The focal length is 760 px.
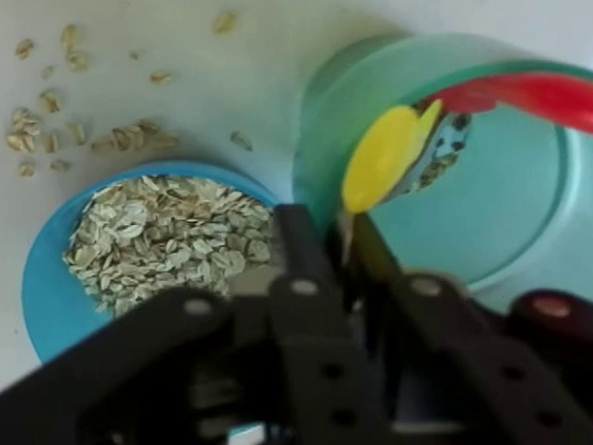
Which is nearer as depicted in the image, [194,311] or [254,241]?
[194,311]

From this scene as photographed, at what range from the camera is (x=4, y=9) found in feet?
0.935

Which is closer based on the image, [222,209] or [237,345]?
[237,345]

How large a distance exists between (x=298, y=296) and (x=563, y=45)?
0.734ft

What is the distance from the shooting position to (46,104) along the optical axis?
301mm

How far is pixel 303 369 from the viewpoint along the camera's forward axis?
0.330ft

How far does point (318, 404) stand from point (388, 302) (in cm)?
4.4

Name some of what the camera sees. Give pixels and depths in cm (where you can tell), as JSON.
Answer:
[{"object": "knife", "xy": [380, 158], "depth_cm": 18.1}, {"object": "pink spoon", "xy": [577, 104]}]

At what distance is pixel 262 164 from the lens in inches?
12.49

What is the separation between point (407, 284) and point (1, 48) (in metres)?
0.224

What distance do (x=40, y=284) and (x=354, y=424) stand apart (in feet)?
0.752

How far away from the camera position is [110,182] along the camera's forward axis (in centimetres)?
26.6

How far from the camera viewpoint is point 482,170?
1.025 feet

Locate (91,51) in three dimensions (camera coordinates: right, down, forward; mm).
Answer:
(-82, -69, 293)

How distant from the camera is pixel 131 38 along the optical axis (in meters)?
0.292

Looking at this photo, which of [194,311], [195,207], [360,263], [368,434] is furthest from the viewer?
[195,207]

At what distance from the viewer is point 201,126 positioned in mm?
309

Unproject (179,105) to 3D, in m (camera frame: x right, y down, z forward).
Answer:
(-0.048, -0.048, 0.305)
